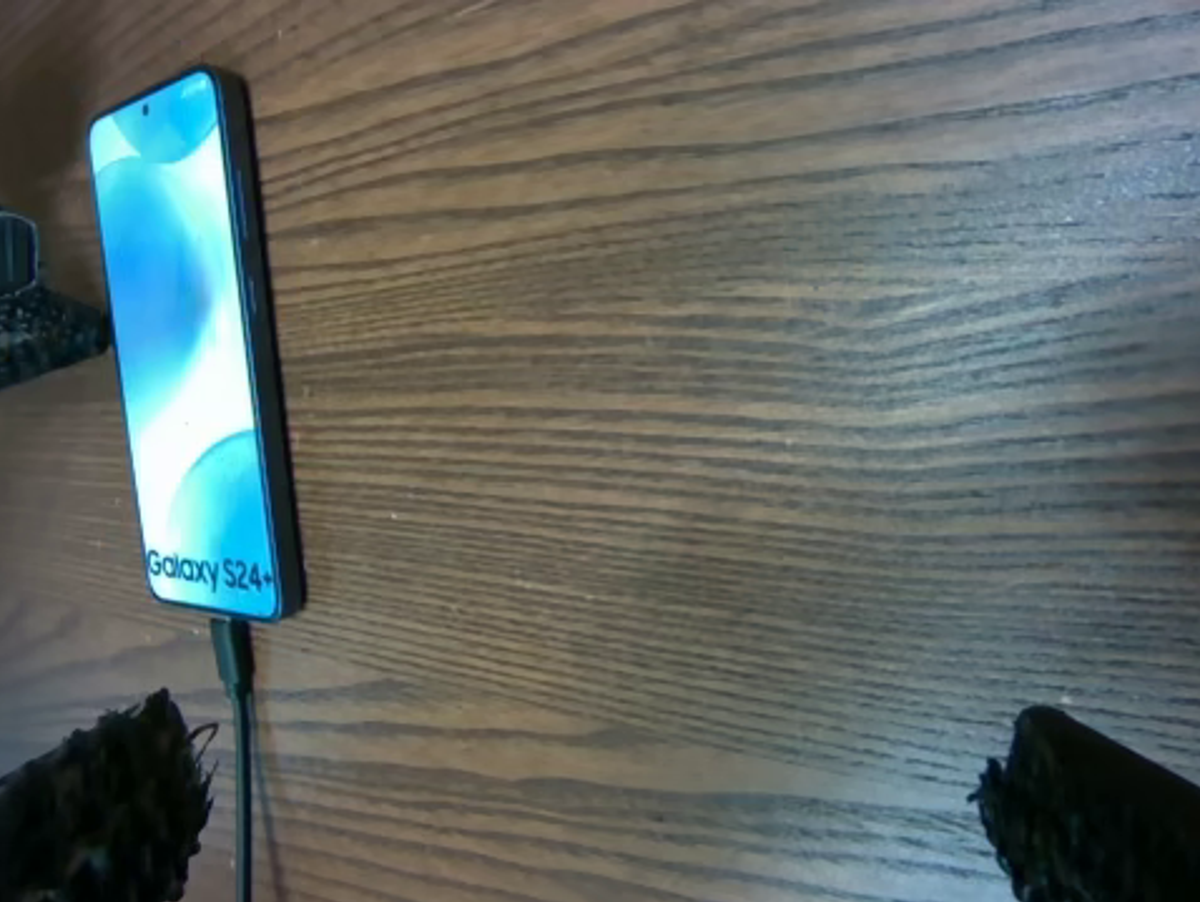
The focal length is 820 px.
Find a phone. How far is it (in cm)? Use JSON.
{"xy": [166, 141], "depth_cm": 23.3}
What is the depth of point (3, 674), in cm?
37.5
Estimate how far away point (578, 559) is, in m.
0.187
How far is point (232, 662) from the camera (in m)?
0.259
